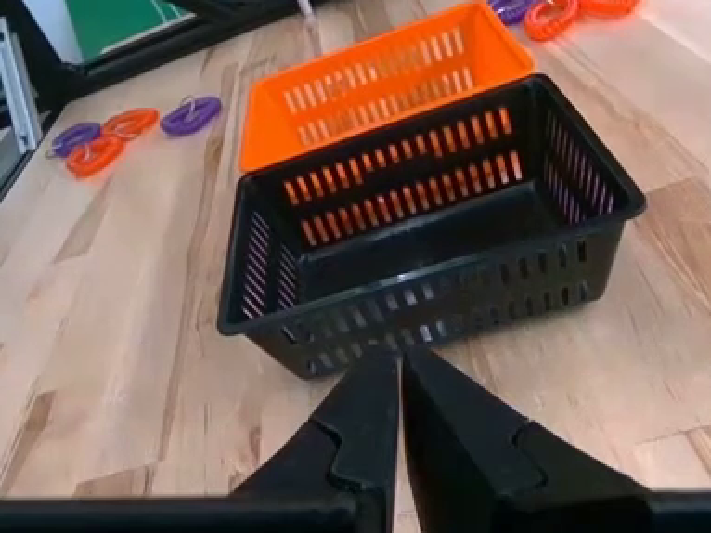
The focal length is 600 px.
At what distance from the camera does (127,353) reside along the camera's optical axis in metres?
0.313

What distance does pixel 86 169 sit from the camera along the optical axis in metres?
0.514

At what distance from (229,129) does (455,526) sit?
0.453 metres

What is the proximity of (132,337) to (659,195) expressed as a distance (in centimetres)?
27.0

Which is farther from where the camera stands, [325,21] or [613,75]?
[325,21]

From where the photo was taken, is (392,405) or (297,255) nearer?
(392,405)

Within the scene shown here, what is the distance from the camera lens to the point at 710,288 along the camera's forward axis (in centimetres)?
22.7

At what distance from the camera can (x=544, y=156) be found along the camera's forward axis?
0.933 ft

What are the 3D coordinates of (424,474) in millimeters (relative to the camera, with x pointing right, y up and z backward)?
(10, -29, -86)

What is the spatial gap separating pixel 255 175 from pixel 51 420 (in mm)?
156

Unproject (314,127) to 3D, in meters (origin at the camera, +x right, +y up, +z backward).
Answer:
(-0.027, 0.091, -0.396)

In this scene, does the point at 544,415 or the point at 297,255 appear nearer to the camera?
the point at 544,415

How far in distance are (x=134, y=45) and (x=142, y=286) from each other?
1.507 feet

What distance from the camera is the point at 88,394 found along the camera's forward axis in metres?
0.299

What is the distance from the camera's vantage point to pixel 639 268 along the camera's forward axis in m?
0.244

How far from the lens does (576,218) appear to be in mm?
255

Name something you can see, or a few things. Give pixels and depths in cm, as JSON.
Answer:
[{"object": "black bin", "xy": [431, 236], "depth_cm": 30.1}]

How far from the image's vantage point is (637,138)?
307mm
